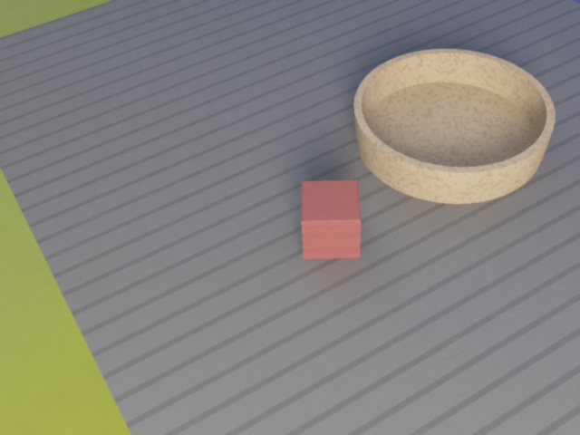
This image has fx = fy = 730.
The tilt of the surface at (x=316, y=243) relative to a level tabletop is 90°.
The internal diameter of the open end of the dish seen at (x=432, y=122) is 0.104 metres.
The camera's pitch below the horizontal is 47°.
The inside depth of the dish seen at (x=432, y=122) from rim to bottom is 0.021 metres.
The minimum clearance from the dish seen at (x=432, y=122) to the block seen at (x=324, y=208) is 0.029 metres.
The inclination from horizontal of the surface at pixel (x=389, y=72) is 87°.
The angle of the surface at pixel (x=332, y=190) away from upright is 90°.
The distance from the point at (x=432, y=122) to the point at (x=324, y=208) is 0.118 metres.
